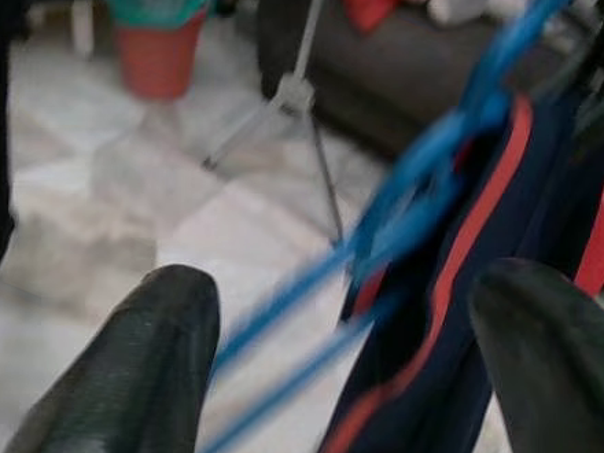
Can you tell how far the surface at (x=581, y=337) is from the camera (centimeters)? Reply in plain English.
The distance from the camera to the surface at (x=581, y=337) is 7.1cm.
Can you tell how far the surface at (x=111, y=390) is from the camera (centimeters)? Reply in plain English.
The distance from the camera to the surface at (x=111, y=390) is 6.1cm.
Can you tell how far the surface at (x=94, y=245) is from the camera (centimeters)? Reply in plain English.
The distance from the camera to the surface at (x=94, y=245) is 118.3cm.
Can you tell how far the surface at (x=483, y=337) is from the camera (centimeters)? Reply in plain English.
The distance from the camera to the surface at (x=483, y=337) is 9.6cm.
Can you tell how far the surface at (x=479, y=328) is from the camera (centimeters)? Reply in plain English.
The distance from the camera to the surface at (x=479, y=328) is 9.7cm.
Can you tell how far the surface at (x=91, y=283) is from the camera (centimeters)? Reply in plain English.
The distance from the camera to the surface at (x=91, y=283) is 110.3cm.
